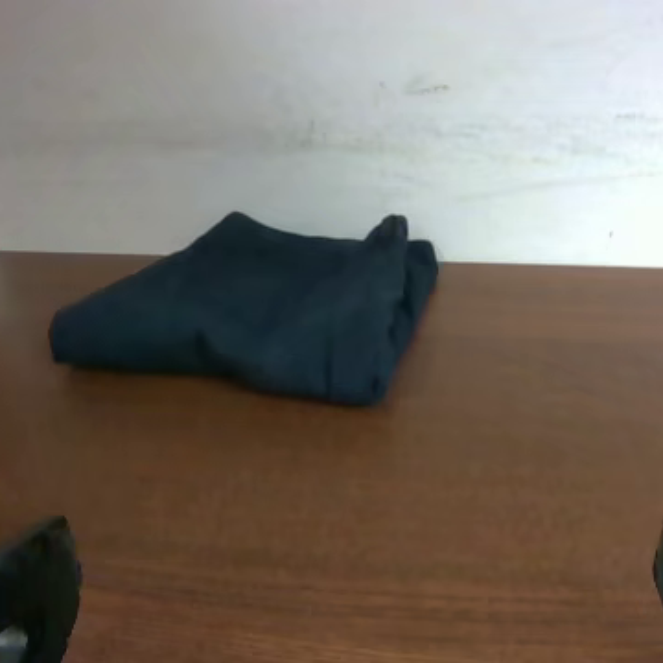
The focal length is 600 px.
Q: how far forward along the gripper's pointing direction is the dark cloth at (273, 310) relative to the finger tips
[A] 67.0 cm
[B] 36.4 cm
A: [B]
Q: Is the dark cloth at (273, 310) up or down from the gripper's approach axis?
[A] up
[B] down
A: [B]
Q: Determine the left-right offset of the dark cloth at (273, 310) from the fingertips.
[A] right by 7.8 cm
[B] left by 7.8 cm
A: [B]
